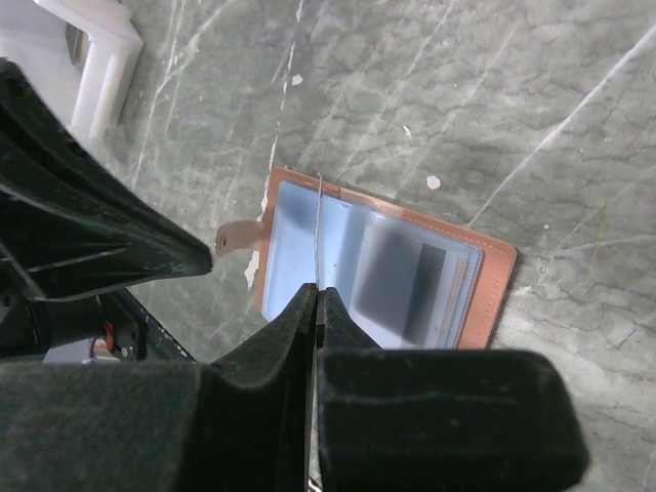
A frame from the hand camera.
1. Camera distance of the spot at pixel [411, 81]?
19.9 cm
2. Camera distance of the spot at pixel [201, 29]?
30.3 cm
3. Camera distance of the spot at pixel [565, 311]?
16.7 cm
4. Camera distance of the spot at pixel [533, 172]?
16.9 cm
5. Camera distance of the spot at pixel [611, 403]?
16.0 cm
6. Camera distance of the spot at pixel [444, 32]?
18.6 cm
